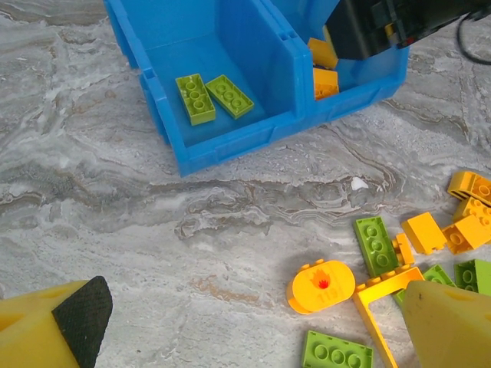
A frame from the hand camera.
Q: is it lined up with the blue tray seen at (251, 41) within 30 millimetres or not
(yes/no)
A: no
Q: is it lined up with the lime green lego seen at (229, 96) within 20 millimetres or not
(yes/no)
A: no
Q: How far ahead of the fingertips, along the gripper's axis, is the lime green brick seen at (472, 274)?
A: approx. 176 millimetres
Q: How far forward, along the gripper's axis, is the lime green lego seen at (229, 96) from the tips of the jaws?
A: approx. 341 millimetres
Q: How far do I need to slide sideways to line up with the lime green brick seen at (472, 274)?
A: right: 232 millimetres
Q: What's the remaining forward stroke to the blue tray?
A: approx. 329 millimetres
